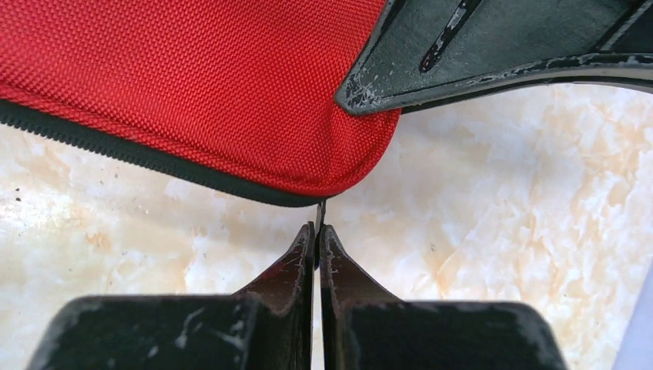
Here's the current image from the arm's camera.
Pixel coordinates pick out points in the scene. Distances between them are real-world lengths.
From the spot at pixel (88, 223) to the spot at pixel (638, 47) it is 25.2 cm.
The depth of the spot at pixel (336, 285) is 8.2 cm.
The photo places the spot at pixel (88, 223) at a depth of 19.7 cm.
